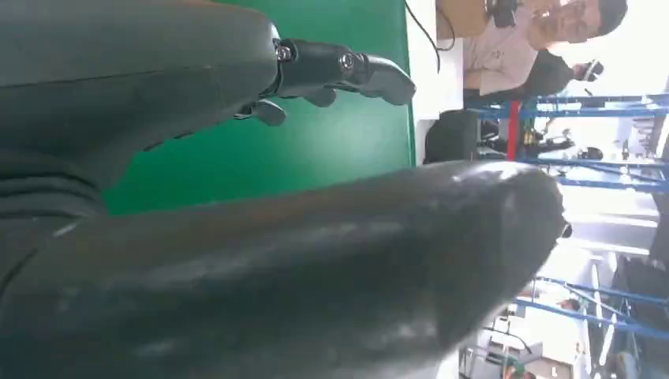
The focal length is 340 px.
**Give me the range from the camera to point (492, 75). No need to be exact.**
150 centimetres.

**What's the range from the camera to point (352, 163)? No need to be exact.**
55 centimetres.

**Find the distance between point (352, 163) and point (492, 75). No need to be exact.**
125 centimetres.

